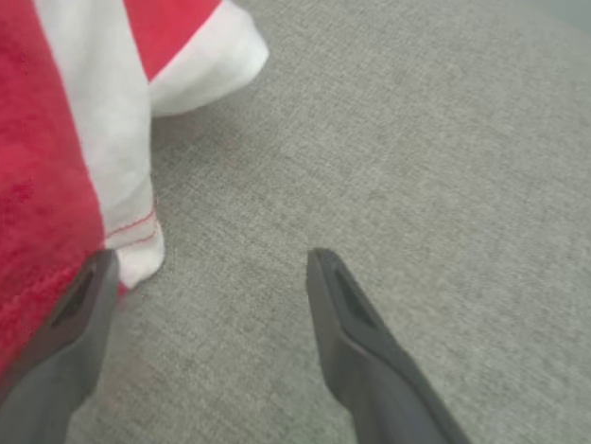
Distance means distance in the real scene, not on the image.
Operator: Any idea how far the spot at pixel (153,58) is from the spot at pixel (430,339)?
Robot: 4 inches
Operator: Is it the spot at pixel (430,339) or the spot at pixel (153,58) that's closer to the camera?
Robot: The spot at pixel (153,58)
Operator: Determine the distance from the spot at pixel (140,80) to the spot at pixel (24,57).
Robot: 1 inch
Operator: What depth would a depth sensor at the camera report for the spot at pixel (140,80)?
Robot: 3 inches
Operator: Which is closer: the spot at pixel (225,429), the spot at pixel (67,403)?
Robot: The spot at pixel (67,403)
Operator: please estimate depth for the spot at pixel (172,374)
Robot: 4 inches
